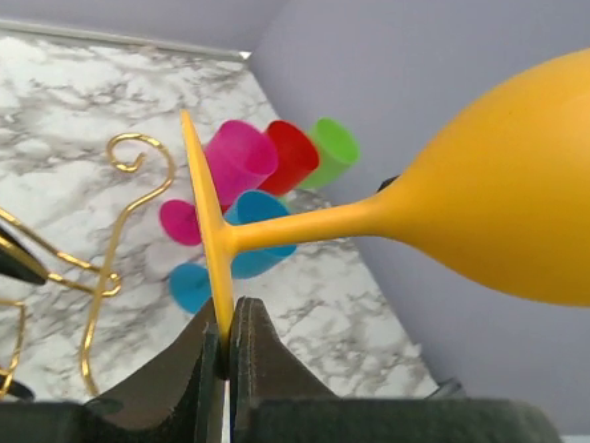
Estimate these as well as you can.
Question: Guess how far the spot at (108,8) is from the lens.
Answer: I'd estimate 31.6 inches.

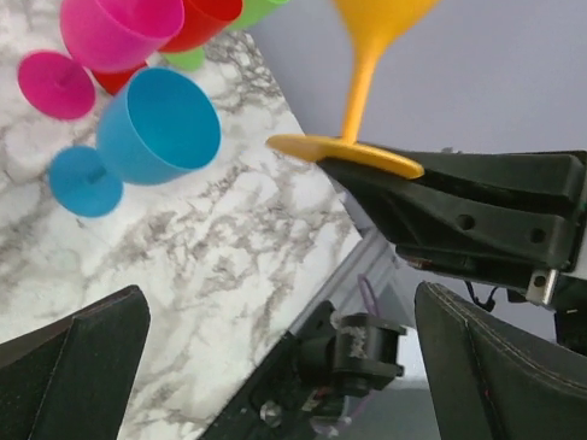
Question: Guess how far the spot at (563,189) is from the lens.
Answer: I'd estimate 8.4 inches.

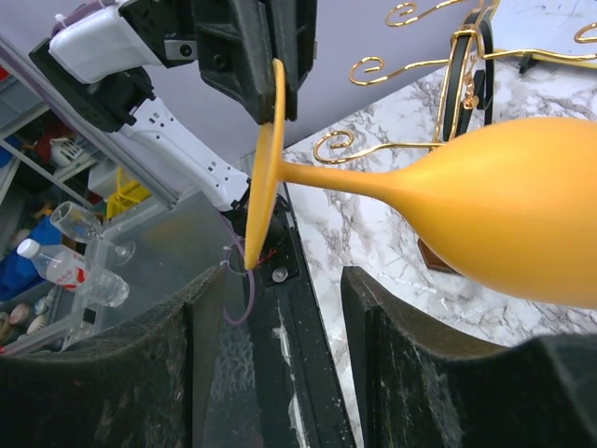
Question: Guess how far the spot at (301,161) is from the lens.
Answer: I'd estimate 31.9 inches.

